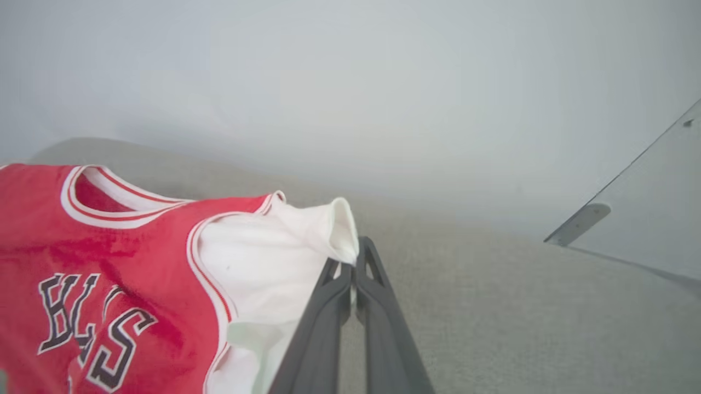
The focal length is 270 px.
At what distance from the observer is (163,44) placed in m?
0.39

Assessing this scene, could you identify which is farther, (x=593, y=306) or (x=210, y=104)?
(x=210, y=104)

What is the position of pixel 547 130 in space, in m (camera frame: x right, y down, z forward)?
(0.259, -0.085, 0.352)

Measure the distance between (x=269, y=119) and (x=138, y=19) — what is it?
0.22 meters

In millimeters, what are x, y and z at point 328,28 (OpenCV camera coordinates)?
(-26, -196, 318)

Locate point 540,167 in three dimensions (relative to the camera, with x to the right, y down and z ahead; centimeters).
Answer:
(28.0, -4.1, 39.8)

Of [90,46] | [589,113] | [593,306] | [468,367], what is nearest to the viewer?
[468,367]

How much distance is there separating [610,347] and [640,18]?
1.039ft

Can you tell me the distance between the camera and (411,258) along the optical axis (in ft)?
1.00

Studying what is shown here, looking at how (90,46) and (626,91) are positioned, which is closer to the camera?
(626,91)

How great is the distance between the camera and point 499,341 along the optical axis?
25.7 cm

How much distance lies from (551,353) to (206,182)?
0.44m

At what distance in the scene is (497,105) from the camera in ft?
1.13

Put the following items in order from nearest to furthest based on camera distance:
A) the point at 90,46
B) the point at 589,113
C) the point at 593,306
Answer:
the point at 593,306 < the point at 589,113 < the point at 90,46

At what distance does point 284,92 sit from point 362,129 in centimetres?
13.0

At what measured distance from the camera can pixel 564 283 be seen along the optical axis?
29.5 cm

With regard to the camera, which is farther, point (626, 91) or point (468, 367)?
point (626, 91)

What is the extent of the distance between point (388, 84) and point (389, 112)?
41 mm

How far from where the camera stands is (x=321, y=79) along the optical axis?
375 mm

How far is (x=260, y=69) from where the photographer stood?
386 millimetres

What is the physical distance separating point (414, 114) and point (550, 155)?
200mm

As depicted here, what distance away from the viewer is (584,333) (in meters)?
0.26

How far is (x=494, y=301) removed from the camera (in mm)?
279
